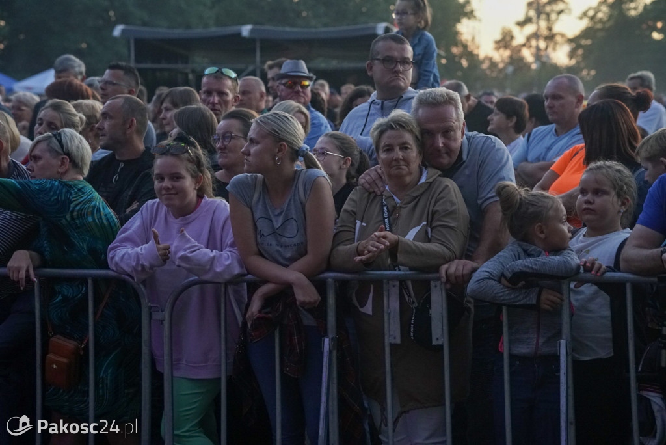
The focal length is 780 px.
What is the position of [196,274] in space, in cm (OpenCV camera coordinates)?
(-69, 26, 394)

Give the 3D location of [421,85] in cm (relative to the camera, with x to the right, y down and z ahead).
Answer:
(81, -125, 712)

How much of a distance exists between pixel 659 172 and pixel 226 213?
7.70ft

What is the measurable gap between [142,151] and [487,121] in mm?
4510

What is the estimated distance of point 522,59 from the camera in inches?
3014

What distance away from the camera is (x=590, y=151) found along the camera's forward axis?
4.80 m

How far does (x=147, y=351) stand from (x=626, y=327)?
7.84 ft

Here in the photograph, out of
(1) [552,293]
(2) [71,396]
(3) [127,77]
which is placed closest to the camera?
(1) [552,293]

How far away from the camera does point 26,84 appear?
23344 mm

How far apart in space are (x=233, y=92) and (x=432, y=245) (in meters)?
3.52

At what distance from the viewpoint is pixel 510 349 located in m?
3.75

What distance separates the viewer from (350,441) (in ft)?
13.0

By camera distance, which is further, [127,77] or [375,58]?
[127,77]

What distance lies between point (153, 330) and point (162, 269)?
1.13 feet

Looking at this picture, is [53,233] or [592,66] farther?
[592,66]

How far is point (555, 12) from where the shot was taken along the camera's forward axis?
65125mm

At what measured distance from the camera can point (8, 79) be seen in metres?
24.6

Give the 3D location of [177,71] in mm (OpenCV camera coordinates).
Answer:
(-3073, -2982, 15430)

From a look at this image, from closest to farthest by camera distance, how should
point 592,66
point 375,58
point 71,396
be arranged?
point 71,396
point 375,58
point 592,66

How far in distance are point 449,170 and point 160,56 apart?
12.5 metres

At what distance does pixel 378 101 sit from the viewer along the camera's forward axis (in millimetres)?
5465

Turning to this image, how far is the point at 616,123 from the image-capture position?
4.76 m

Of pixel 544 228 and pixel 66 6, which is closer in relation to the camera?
pixel 544 228
